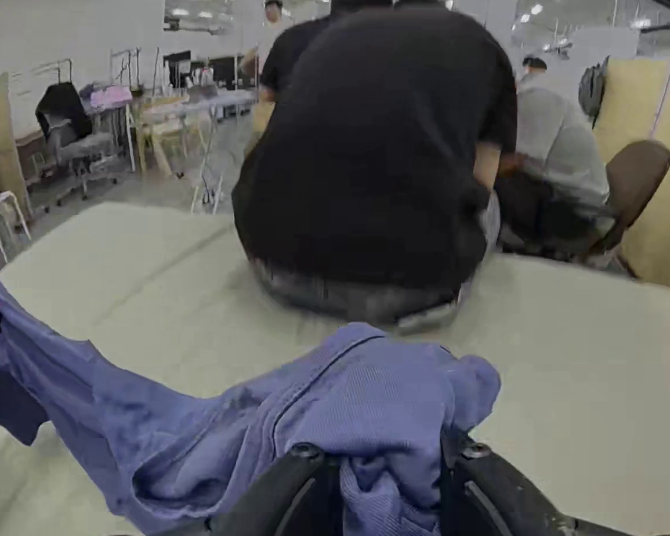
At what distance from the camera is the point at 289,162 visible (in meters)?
0.430

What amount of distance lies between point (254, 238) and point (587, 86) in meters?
2.859

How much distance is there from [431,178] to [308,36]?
0.770 metres

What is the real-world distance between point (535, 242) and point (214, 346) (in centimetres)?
101.9

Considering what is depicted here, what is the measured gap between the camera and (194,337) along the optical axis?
436 mm

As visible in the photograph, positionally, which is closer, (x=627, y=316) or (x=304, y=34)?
(x=627, y=316)

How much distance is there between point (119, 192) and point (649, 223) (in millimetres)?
3896

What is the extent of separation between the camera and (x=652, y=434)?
9.41 inches

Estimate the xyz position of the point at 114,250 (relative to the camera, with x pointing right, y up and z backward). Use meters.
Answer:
(-0.505, 0.047, -0.654)

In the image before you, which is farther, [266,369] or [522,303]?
[522,303]

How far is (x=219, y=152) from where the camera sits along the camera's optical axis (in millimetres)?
1657

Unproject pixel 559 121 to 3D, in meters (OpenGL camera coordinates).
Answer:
(0.605, 0.433, -0.720)

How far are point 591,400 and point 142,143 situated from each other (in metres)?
3.580

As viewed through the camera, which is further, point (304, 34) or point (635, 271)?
point (635, 271)

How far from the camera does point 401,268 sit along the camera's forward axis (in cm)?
40.1

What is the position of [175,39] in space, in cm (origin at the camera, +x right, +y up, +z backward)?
(-328.1, 431.9, -498.1)

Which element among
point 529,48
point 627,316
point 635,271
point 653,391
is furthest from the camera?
point 529,48

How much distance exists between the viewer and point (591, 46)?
1891 mm

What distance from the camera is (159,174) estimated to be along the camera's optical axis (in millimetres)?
2900

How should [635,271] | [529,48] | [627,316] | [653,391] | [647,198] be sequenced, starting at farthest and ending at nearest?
[529,48]
[635,271]
[647,198]
[627,316]
[653,391]

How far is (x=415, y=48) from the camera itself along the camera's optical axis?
39.4 centimetres

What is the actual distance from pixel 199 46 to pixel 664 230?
7.510 metres

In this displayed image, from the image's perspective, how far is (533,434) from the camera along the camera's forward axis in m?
0.284
